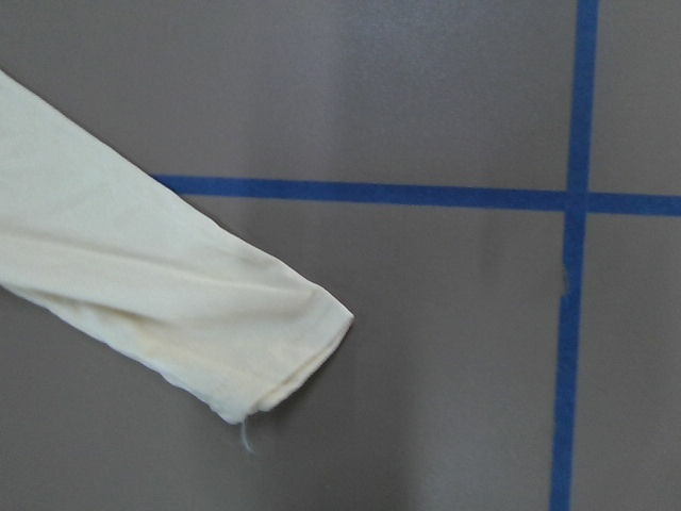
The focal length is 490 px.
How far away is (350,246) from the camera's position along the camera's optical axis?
0.834 feet

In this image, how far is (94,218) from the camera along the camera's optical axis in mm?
267

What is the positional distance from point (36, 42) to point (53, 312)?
151mm

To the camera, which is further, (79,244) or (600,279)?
(79,244)

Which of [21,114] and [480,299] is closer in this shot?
[480,299]

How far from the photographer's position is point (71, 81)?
27.1cm

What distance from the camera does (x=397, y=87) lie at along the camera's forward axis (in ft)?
0.821

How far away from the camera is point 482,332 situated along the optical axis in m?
0.247

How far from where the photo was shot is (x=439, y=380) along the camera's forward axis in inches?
9.84

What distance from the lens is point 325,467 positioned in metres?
0.258

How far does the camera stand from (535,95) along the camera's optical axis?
0.243 metres

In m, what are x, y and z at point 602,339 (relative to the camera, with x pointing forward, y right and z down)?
(0.241, 0.128, 0.042)

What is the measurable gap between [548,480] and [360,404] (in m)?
0.100

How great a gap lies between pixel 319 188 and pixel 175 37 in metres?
0.113

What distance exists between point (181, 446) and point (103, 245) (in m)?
0.117

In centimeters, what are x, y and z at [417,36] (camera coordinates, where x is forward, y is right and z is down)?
(24.9, 3.8, -11.0)

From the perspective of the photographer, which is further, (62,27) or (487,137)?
(62,27)

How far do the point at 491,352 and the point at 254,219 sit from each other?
139 millimetres

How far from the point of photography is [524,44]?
9.57 inches

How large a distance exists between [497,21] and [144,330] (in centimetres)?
23.9

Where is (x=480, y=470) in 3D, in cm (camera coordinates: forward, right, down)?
(24.8, 7.0, 10.9)
